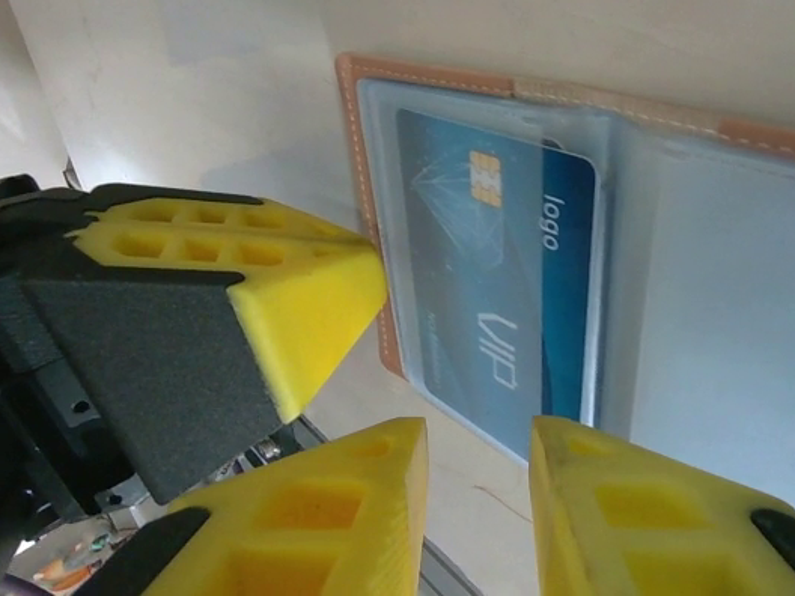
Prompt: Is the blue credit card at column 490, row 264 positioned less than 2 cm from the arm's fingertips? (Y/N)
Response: N.

